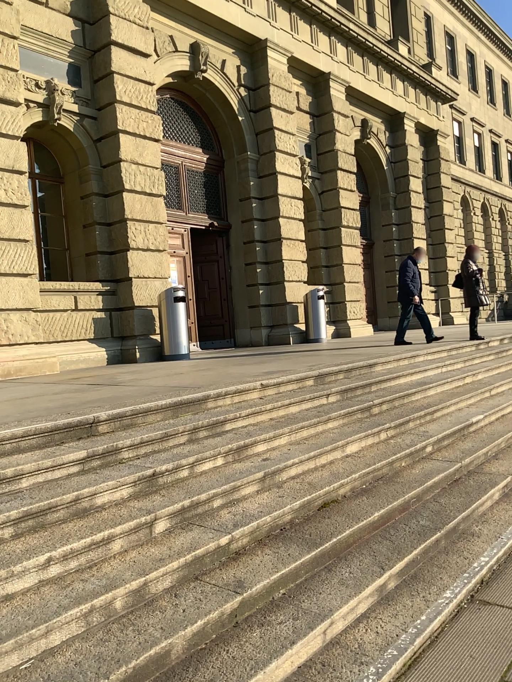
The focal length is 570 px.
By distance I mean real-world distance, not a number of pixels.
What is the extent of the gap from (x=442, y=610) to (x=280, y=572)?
0.85 metres

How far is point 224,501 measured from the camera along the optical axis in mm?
3389

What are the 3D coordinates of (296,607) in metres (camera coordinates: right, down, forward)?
(0.20, 1.30, 2.68)

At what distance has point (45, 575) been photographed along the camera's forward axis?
8.15ft

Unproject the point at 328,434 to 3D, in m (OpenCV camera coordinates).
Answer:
(0.61, 0.84, 4.71)

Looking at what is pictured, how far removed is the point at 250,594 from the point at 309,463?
1.51m

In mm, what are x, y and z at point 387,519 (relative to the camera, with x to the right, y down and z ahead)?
(837, 1183, 3596)

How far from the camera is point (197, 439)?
161 inches

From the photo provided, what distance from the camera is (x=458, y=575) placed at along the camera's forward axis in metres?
3.14

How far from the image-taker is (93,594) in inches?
97.0

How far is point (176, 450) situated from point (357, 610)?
1563mm

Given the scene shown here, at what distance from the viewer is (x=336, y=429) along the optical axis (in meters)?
4.85

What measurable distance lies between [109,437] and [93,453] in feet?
0.92

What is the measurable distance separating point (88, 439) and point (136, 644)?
5.23ft

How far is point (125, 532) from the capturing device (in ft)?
9.46

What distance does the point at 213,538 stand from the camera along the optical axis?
302cm

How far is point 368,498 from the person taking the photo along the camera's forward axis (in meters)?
3.76
